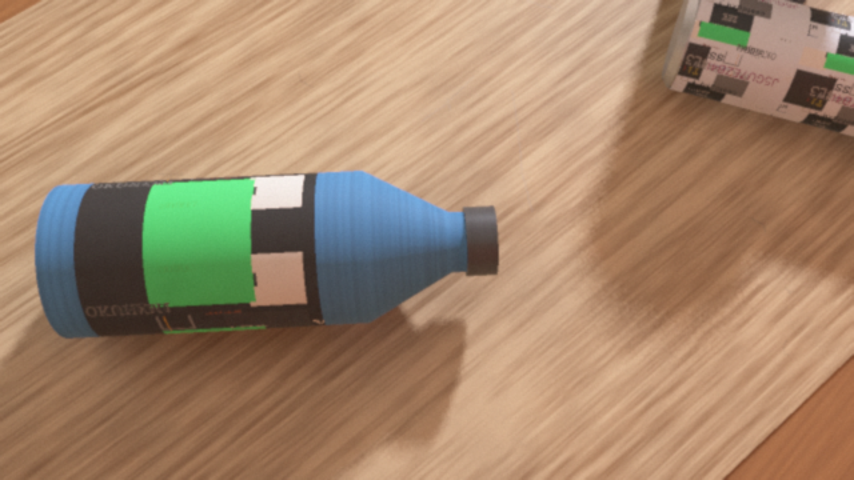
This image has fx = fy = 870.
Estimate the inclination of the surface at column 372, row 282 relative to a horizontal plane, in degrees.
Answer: 58
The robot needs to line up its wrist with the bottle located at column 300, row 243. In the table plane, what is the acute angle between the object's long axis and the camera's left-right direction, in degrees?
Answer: 3
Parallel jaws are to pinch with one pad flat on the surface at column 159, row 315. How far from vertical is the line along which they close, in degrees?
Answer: 71
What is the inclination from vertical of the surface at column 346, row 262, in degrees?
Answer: 55
